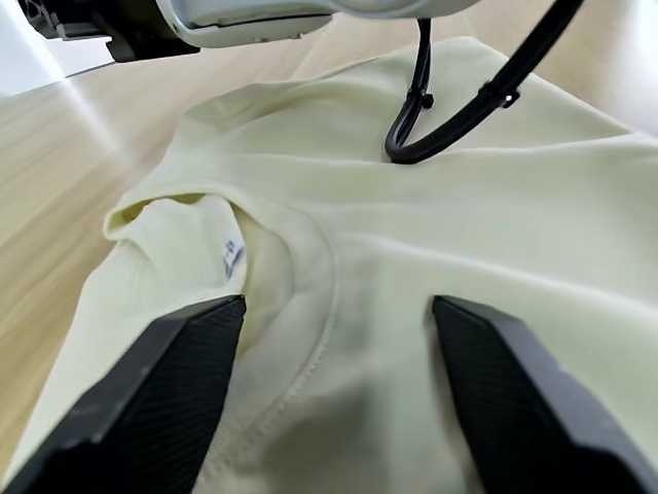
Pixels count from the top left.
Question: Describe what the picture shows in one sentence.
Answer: A pale-yellow garment lies loosely spread on a light wood-grain surface, with two black gripper fingers in the foreground and part of a white and black robot arm with a black cable above it.

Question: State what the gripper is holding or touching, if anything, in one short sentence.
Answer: The gripper's fingers are open at or just above the pale fabric, with nothing clearly gripped between them.

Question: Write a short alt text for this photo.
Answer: Robot gripper over a pale-yellow garment

Question: Estimate the distance from the camera to the small white tag near <231, 254>.
Answer: Roughly 126 millimetres.

